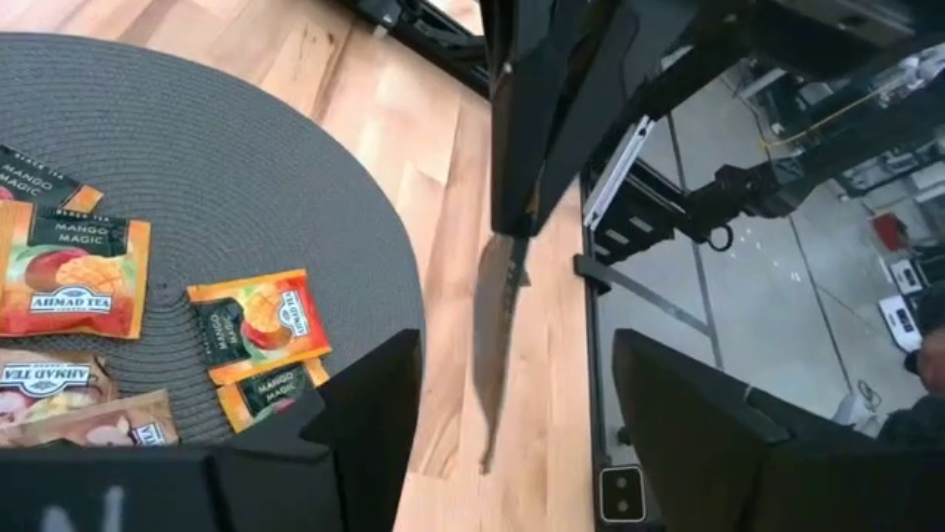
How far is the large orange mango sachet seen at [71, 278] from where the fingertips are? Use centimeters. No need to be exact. 27 centimeters
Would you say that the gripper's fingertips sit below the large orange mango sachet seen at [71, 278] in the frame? Yes
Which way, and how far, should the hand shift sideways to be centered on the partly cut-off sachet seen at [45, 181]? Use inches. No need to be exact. Left: 10 inches
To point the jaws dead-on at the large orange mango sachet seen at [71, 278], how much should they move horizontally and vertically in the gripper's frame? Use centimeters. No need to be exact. Left: 23 centimeters, down: 4 centimeters
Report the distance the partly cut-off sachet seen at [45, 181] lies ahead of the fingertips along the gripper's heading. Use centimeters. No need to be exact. 17 centimeters
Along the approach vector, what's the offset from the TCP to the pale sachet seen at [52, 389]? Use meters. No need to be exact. 0.10 meters
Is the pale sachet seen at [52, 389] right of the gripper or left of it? Left
